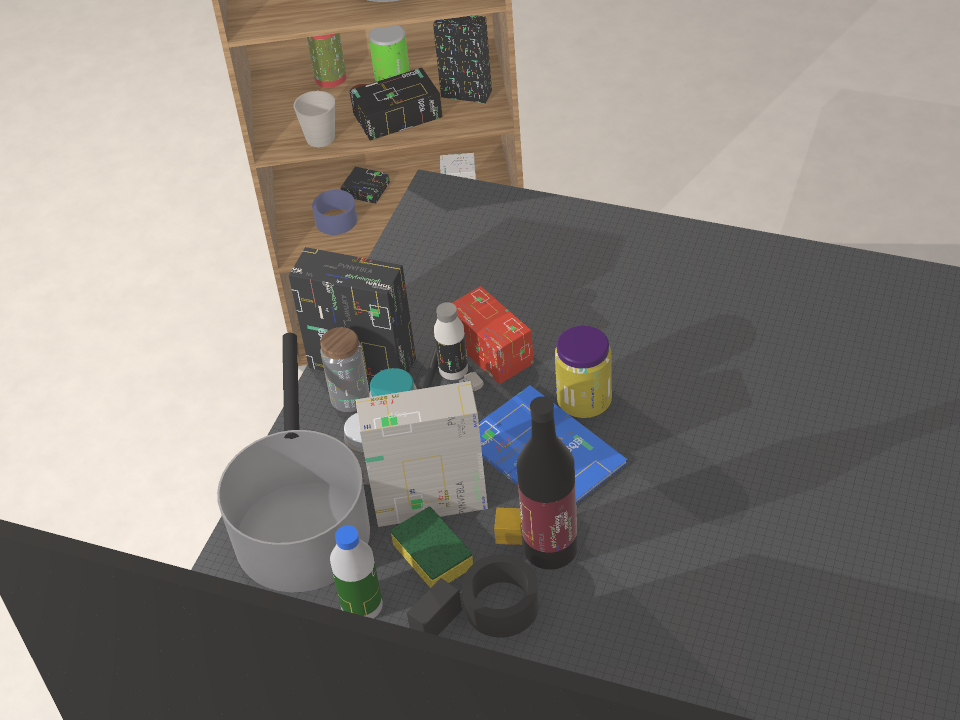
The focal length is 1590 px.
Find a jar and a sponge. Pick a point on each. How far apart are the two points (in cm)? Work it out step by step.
Jar: at (344, 368), depth ≈ 233.7 cm
Sponge: at (431, 547), depth ≈ 219.0 cm
Gap across the image ≈ 27.9 cm
Depth gap = 233.7 - 219.0 = 14.7 cm
Straight-line distance = √(gap across the image² + depth gap²) = √(27.9² + 14.7²) = 31.5 cm
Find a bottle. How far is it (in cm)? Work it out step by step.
Position in the image: (547, 492)
Edge pixels: (518, 484), (574, 481)
Apparent size = √((574 - 518)² + (484 - 481)²) = 56 px
Real size ≈ 7.3 cm
Distance = focal length × real size / apparent size = 1590 × 7.3 / 56 = 207.3 cm
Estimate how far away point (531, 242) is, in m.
2.64
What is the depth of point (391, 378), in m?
2.30
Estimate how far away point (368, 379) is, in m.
2.46
